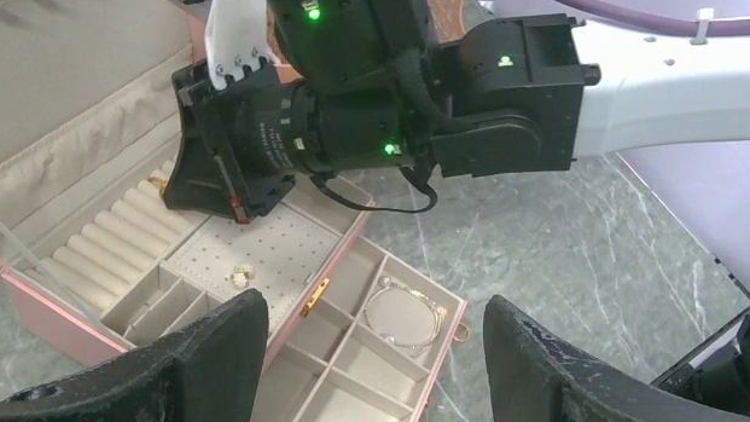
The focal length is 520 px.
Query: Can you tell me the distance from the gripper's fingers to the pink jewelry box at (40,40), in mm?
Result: 299mm
